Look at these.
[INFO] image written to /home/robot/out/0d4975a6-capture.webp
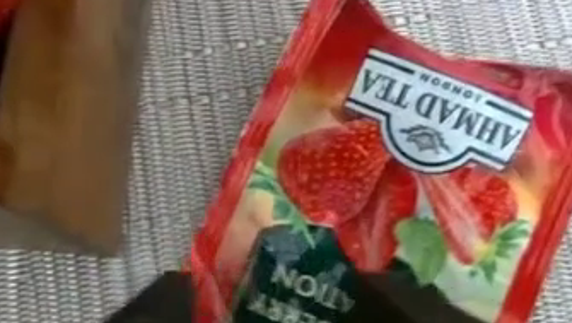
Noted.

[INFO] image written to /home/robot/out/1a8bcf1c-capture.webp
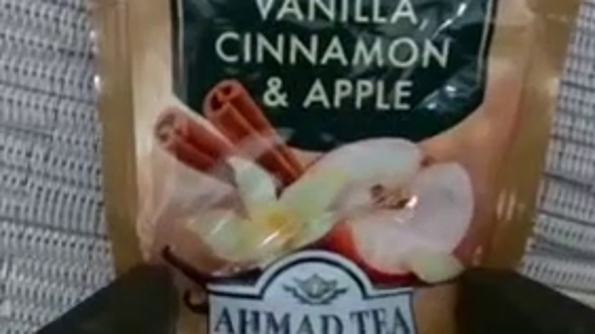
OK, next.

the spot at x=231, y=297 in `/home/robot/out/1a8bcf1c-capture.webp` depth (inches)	3.7
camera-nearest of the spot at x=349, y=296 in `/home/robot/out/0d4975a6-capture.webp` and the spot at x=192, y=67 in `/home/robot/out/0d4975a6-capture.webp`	spot at x=349, y=296 in `/home/robot/out/0d4975a6-capture.webp`
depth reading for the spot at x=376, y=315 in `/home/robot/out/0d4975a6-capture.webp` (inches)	3.7
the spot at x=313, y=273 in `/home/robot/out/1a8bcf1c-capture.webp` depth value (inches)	3.7
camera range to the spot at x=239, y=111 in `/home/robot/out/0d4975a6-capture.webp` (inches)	5.9
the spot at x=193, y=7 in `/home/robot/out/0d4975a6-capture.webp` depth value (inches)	6.1
